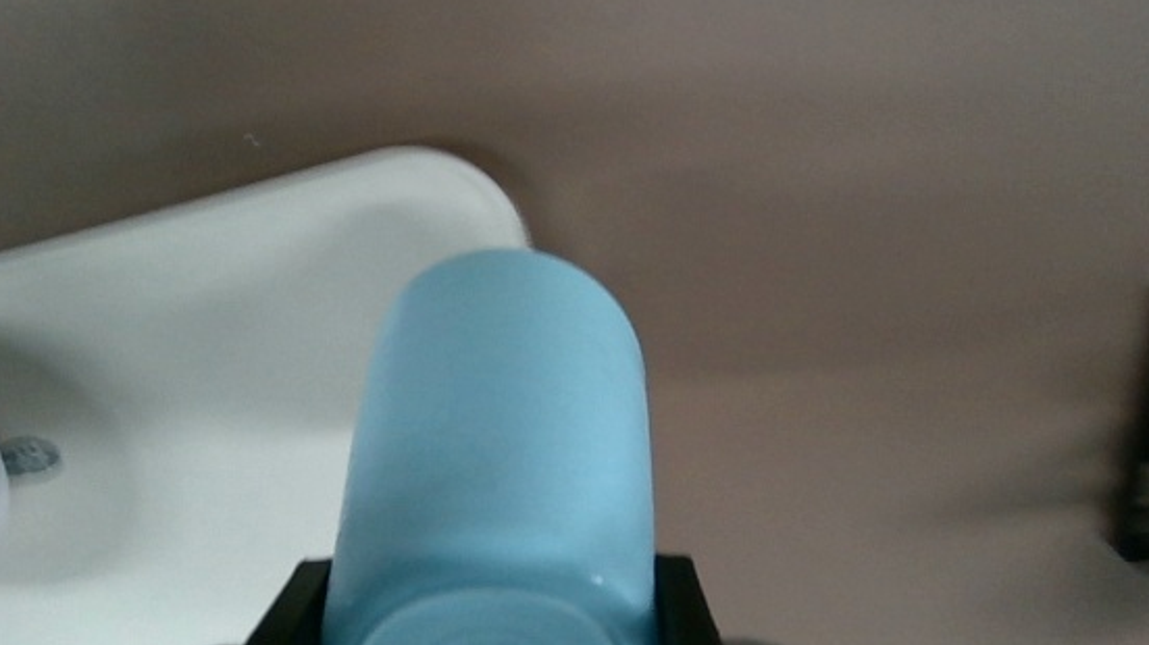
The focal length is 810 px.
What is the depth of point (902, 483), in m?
0.326
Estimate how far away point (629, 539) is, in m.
0.131
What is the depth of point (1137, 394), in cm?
31.3
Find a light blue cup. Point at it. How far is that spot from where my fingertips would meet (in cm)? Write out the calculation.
Where the fingertips would meet: at (497, 592), depth ≈ 16.4 cm
Light blue cup: at (492, 633), depth ≈ 12.0 cm
Ahead = object depth - fingertip depth = 12.0 - 16.4 = -4.4 cm
Right of the fingertips ≈ 0.2 cm
Down from the fingertips ≈ -1.1 cm
Total distance = √(ahead² + right² + down²) = √((-4.4)² + 0.2² + (-1.1)²) = 4.5 cm
